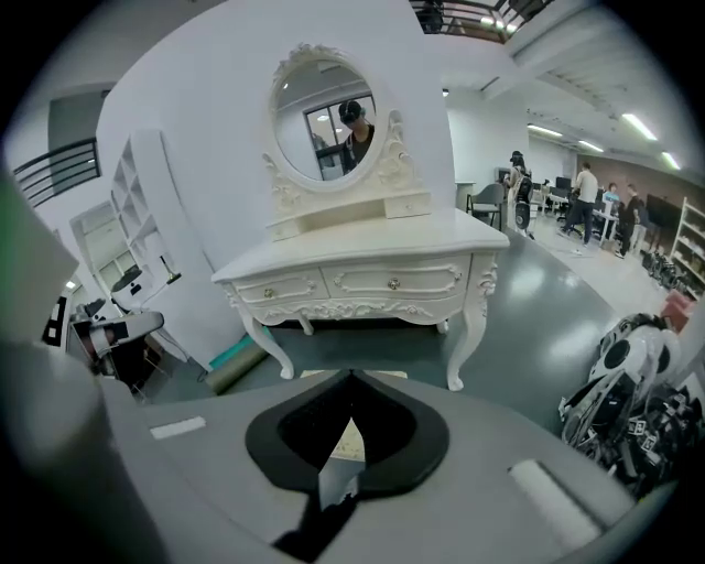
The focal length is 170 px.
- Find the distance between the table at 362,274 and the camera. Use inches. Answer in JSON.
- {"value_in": 17.4}
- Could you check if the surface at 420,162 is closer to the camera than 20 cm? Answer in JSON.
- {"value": false}
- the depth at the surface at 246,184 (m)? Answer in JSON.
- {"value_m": 0.708}
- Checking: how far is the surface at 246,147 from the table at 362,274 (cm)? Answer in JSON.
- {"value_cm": 87.0}
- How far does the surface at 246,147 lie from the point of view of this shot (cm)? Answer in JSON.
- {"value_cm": 59.2}
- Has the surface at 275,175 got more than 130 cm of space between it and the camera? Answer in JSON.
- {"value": false}
